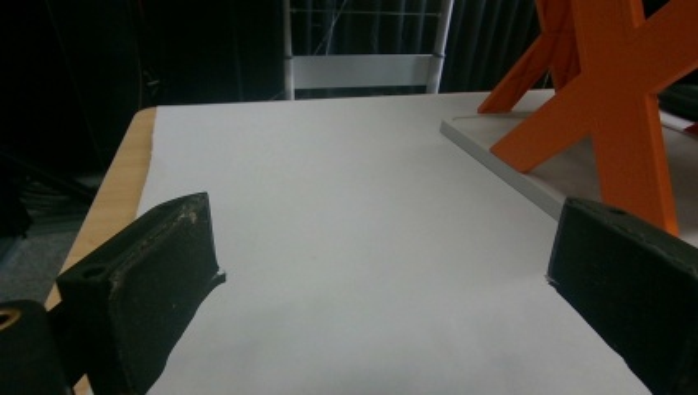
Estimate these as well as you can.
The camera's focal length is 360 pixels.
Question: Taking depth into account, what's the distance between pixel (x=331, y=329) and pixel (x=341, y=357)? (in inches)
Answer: 0.6 inches

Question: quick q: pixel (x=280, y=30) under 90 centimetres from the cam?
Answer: no

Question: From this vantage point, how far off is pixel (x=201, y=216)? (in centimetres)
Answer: 8.6 centimetres

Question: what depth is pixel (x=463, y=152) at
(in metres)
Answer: 0.310 metres

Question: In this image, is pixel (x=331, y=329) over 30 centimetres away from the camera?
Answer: no

